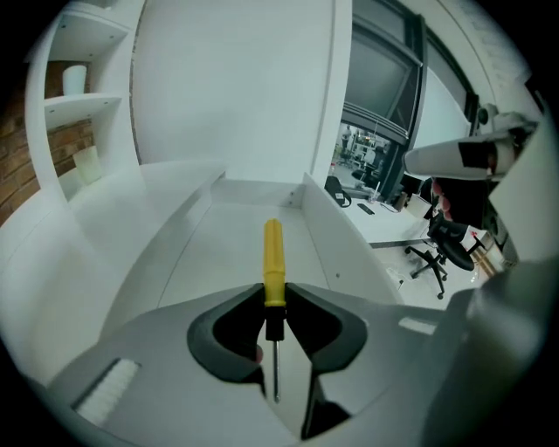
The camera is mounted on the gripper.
Prompt: How much more depth does point (x=379, y=131) have than the open drawer near (x=218, y=236)? (Unit: m) Tell me briefly.
Response: Taking the open drawer near (x=218, y=236) as the reference, point (x=379, y=131) is farther away by 0.505 m.

Prompt: So is the screwdriver near (x=273, y=253) further from the camera than 0.32 m, would you say?
Response: no

Prompt: Relative to point (x=299, y=170), how far back does point (x=341, y=157) sit? (Unit: m) Tell me briefly.
Response: From the camera, point (x=341, y=157) is more distant than point (x=299, y=170) by 0.393 m.

Prompt: What distance separates point (x=221, y=284) from the camera? (Unit: m) Tell me briefly.
Response: In this image, the depth of point (x=221, y=284) is roughly 0.201 m.

Prompt: how far away is point (x=226, y=115) from the camera in this shot
(Unit: m) Tell me briefly.
Response: Along the camera's viewing axis, point (x=226, y=115) is 0.498 m out.

